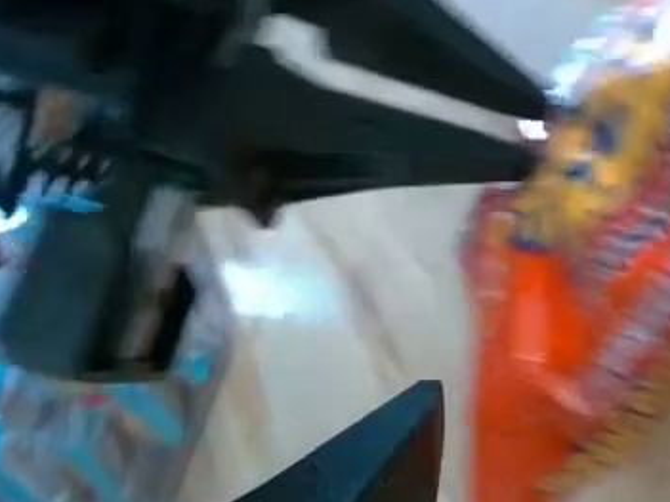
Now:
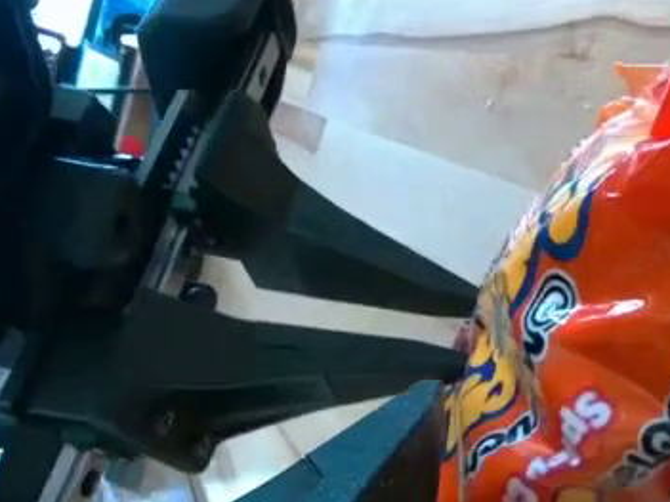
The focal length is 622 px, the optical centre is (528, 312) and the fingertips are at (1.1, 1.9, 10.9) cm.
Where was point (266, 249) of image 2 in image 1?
[352, 18]
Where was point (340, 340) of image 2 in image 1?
[418, 123]
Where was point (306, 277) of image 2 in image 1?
[385, 53]
